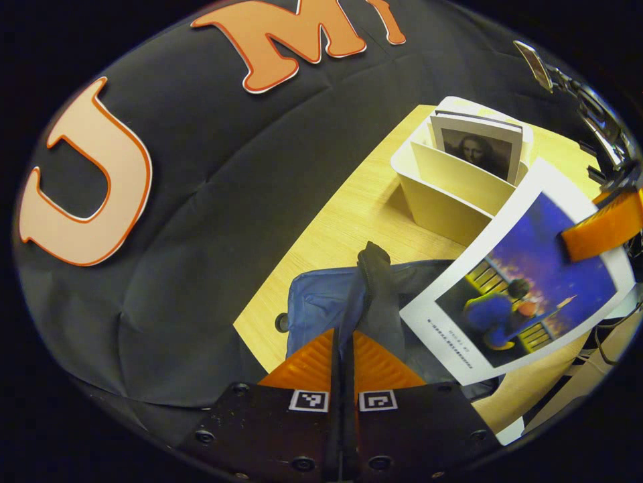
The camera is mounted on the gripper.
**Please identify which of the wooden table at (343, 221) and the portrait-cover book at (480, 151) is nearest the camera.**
portrait-cover book

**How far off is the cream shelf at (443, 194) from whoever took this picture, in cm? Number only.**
28.4

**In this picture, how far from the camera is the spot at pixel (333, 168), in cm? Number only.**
53.8

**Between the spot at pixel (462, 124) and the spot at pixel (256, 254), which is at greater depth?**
spot at pixel (256, 254)

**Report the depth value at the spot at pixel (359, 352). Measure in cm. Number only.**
10.3

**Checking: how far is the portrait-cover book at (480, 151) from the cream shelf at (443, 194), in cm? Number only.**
15.7

